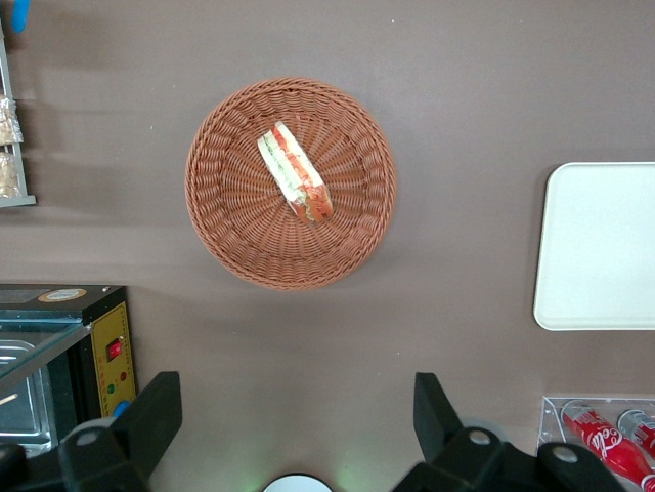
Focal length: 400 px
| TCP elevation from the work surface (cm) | 46.3 |
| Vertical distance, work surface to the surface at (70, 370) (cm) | 13.9 |
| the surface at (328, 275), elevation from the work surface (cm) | 5.2 |
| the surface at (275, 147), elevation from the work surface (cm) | 5.9 |
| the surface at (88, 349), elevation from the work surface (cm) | 11.9 |
